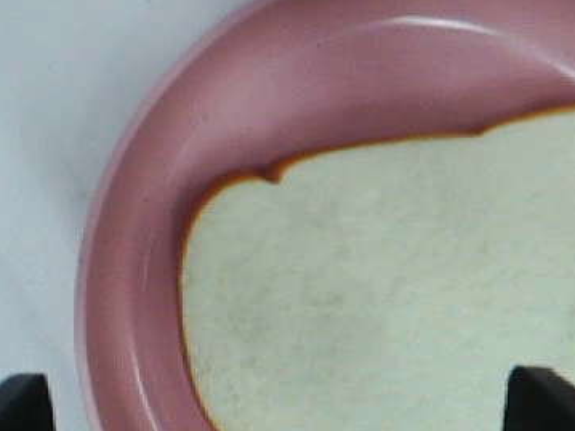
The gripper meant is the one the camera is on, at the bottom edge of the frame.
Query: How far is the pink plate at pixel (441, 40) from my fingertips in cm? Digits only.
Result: 15.6
